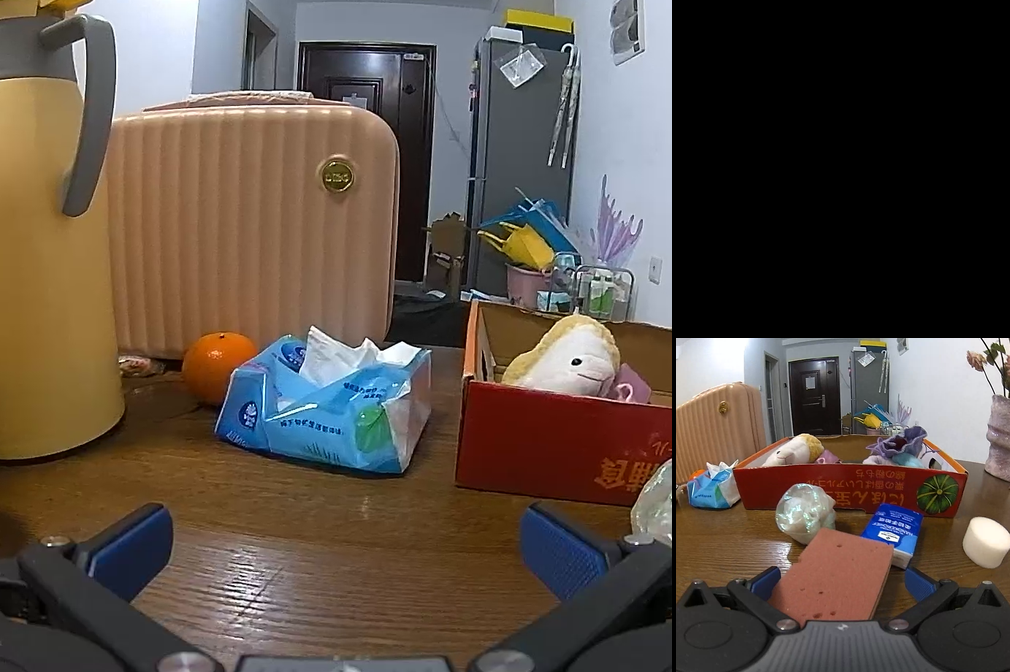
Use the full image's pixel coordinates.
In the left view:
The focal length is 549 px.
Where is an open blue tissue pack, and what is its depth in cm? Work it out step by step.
Position in the image: (329, 413)
Edges: (314, 464), (338, 342)
Apparent size = sqrt((338 - 314)**2 + (464 - 342)**2) = 124 px
Real size ~ 8.2 cm
Distance from the camera = focal length * real size / apparent size = 549 * 8.2 / 124 = 36.3 cm
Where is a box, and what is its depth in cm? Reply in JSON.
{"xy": [607, 456], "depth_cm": 29.3}
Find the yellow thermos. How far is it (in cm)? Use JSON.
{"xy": [23, 252], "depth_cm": 27.8}
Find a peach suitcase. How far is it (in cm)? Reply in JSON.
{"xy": [249, 230], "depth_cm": 43.6}
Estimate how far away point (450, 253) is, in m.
3.716
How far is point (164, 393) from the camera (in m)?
0.438
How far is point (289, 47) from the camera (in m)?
3.917
